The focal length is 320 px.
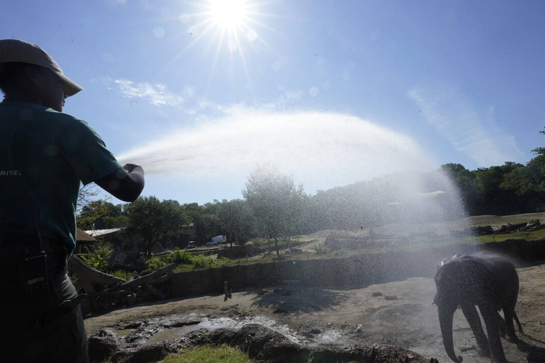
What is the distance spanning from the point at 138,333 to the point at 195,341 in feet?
13.7

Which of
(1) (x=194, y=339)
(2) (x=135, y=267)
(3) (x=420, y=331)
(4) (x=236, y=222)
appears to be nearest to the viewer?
(1) (x=194, y=339)

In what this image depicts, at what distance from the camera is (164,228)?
45.8 metres

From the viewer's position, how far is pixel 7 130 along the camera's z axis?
5.16 feet

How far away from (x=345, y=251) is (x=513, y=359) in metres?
16.1

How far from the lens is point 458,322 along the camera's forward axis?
25.5 feet

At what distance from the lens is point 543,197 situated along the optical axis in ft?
183

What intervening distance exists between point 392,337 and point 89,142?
25.9ft

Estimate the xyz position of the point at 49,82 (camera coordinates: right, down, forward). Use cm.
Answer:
(-131, -58, 185)

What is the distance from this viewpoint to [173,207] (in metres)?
49.8

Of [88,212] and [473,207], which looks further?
[473,207]

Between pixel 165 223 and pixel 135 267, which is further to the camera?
pixel 165 223

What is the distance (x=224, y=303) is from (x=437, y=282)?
32.5 feet

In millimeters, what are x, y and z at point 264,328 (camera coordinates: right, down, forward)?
(-153, 2716, 5955)

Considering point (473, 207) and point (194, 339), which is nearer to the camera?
point (194, 339)

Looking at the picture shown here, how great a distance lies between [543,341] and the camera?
21.4 ft

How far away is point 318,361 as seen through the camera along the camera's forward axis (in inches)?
196

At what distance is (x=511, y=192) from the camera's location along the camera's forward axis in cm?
5808

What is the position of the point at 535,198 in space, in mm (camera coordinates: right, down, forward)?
(45451, 2968, 54946)

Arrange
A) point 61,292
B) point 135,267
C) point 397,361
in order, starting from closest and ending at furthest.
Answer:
point 61,292, point 397,361, point 135,267

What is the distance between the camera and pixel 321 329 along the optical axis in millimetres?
8776

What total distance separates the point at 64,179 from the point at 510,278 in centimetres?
790

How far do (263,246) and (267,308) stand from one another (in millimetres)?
27796
